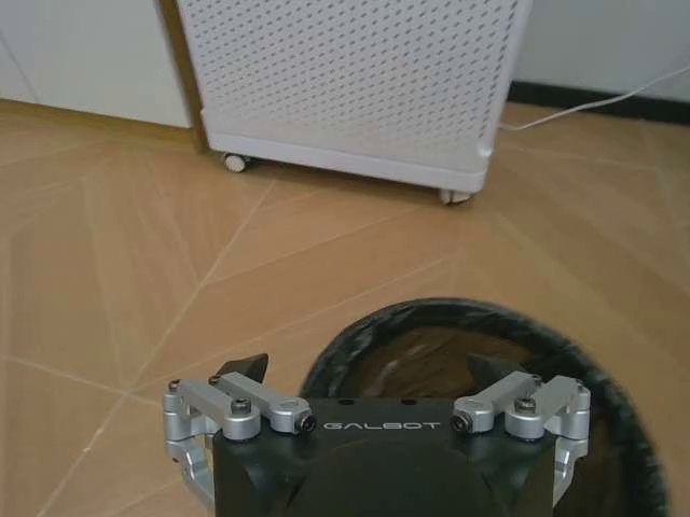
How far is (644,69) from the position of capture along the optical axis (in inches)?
39.78

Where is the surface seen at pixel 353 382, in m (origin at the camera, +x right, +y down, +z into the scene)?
(0.005, 0.097, 0.348)

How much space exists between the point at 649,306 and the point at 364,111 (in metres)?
0.566

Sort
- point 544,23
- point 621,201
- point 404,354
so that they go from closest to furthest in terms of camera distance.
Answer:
point 404,354 → point 621,201 → point 544,23

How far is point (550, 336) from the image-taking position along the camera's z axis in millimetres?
331

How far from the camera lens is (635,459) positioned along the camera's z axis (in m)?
0.279

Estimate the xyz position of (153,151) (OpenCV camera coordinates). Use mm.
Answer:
(-451, -264, 980)

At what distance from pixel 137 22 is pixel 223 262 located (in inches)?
18.46

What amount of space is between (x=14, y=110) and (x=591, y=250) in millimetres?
1399

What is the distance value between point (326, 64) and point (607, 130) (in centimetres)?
76.8

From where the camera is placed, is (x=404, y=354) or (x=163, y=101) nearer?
(x=404, y=354)

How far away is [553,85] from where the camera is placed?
1.093 m

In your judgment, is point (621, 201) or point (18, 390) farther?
point (621, 201)

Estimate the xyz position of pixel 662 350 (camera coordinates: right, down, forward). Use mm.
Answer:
(464, 127, 621)

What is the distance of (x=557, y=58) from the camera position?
1050mm

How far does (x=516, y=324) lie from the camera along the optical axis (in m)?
0.343

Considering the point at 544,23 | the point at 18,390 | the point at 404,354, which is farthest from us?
the point at 544,23

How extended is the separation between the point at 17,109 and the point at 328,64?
90.1cm

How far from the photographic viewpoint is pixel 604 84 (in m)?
1.060

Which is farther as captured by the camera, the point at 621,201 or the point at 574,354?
the point at 621,201

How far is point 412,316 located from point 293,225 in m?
0.502

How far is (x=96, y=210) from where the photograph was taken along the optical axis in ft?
2.757

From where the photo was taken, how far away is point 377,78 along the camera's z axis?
2.241ft
